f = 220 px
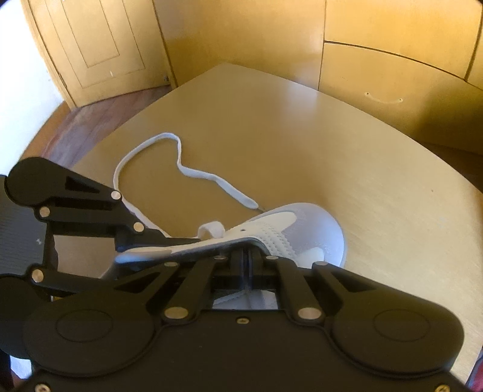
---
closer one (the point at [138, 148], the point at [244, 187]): point at [244, 187]
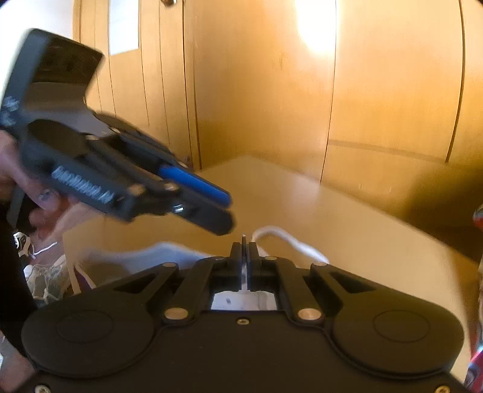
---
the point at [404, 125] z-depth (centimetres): 41
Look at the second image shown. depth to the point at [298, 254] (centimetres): 31
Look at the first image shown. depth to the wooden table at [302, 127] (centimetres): 29
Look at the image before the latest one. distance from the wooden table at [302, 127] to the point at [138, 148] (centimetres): 25
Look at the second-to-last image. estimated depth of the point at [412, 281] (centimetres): 17
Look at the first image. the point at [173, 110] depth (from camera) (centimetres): 36
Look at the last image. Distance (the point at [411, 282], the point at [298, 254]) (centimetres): 18
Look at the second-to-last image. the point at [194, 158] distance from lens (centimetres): 29
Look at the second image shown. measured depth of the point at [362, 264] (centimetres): 28
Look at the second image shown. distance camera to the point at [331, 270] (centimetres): 9
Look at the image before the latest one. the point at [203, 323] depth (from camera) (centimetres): 6
